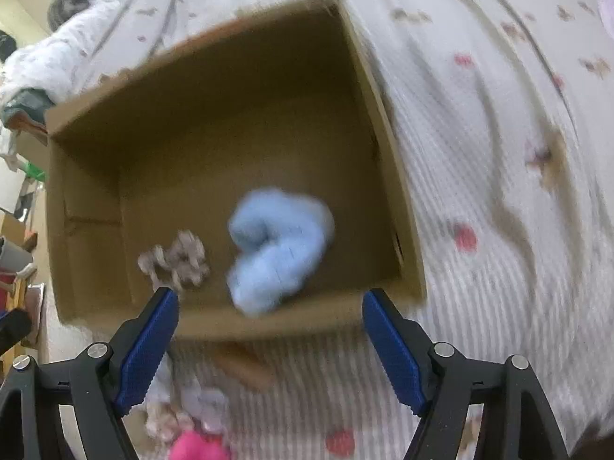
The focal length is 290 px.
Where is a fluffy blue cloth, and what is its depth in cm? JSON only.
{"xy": [283, 233], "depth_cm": 18.9}
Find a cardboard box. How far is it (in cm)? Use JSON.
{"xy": [270, 98], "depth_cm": 25.0}
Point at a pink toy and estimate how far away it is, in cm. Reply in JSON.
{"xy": [193, 455], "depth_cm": 16.1}
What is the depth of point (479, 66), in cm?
22.1
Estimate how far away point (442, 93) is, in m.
0.233
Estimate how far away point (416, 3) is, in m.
0.315
